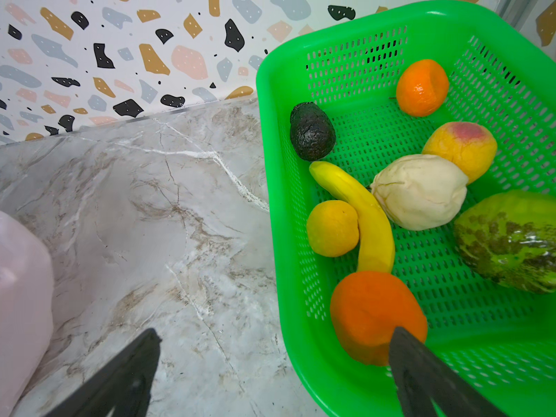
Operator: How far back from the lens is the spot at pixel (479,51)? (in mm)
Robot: 259 mm
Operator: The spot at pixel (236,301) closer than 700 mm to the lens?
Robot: Yes
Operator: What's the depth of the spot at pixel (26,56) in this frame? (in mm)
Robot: 388 mm
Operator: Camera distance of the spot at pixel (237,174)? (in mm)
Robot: 345 mm
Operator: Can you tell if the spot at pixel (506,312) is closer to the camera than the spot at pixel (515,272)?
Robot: No
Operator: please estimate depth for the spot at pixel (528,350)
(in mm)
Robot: 182 mm
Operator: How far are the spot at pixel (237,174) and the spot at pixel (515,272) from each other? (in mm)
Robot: 307 mm
